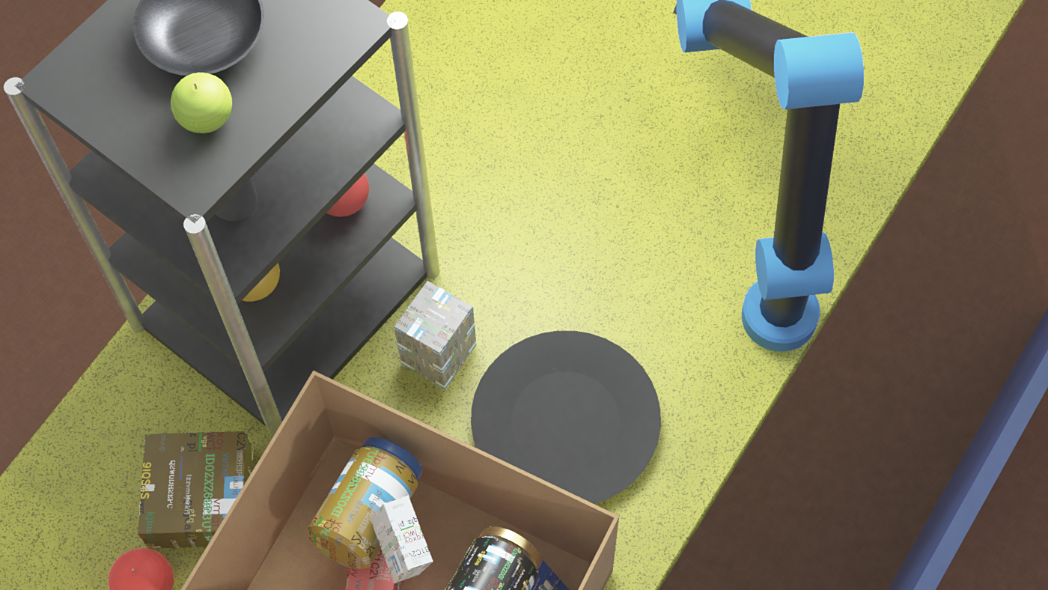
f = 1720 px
Q: Need depth of the plate at pixel (569, 412) from the camera. Reply in plain English.
A: 7.3 feet, roughly.
Q: Figure out whether the box at pixel (401, 539) or point (384, 256) is nearer the camera. Reply in plain English.
A: The box at pixel (401, 539) is in front.
Q: How far does the jar at pixel (361, 499) lie from the point of view of this shot? Reply in plain English.
A: 6.6 feet or so.
Q: Point (601, 518): less than 10 feet from camera?
A: yes
Q: Figure out whether point (802, 589) or point (535, 568) is nearer the camera. Reply in plain English.
A: Point (535, 568) sits closer.
Q: How much is the distance from the jar at pixel (361, 499) to the plate at pixel (569, 412)? Reply in plain English.
A: About 1.1 feet apart.
Q: the depth at point (171, 332)? Reply in plain English.
A: I'd say 7.5 feet.
Q: Guess how far point (423, 498) is from the lens. Reply in plain English.
A: Approximately 7.2 feet.
